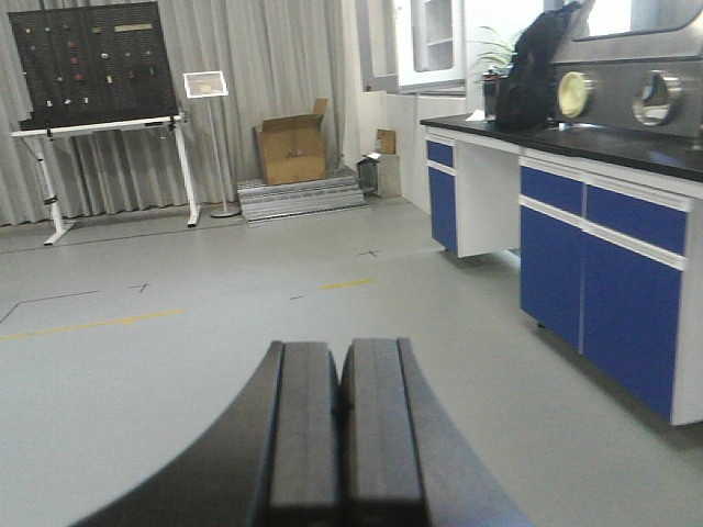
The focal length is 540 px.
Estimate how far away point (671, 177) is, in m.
1.274
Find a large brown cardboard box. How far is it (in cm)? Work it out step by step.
Position in the image: (291, 142)
Endpoints: (258, 147), (323, 138)
Apparent size = √((323 − 258)² + (147 − 138)²) = 66 px
Real size ≈ 53.0 cm
Distance = focal length × real size / apparent size = 540 × 53.0 / 66 = 433.6 cm
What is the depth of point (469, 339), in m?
2.096
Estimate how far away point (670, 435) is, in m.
1.496
